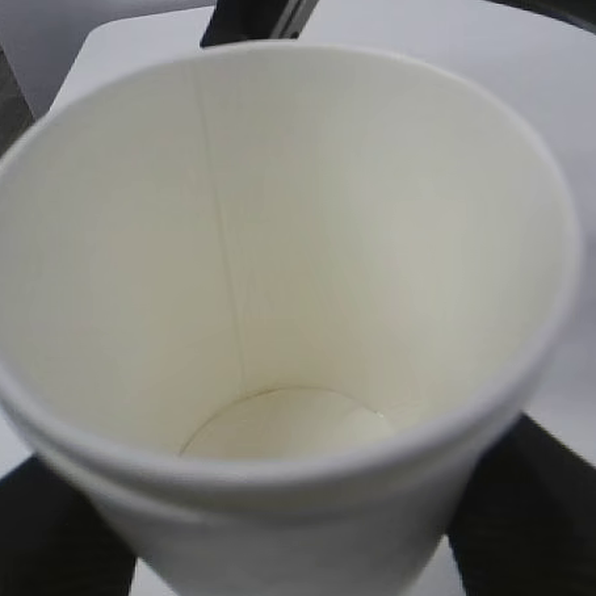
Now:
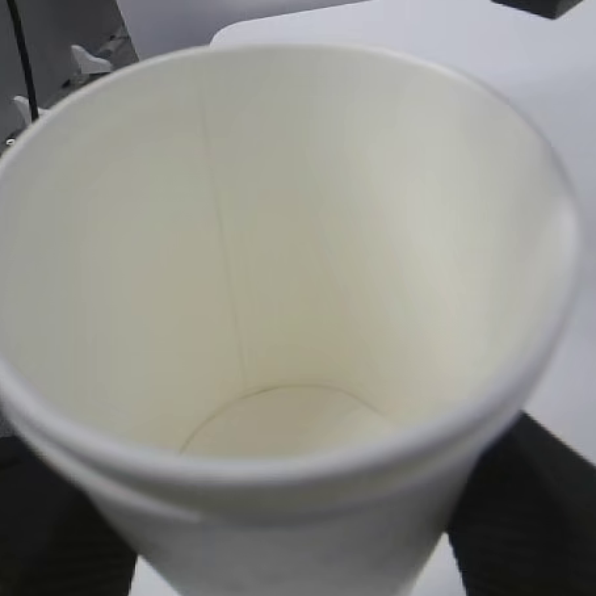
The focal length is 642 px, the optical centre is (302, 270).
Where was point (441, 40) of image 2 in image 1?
[315, 37]
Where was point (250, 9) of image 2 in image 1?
[121, 9]
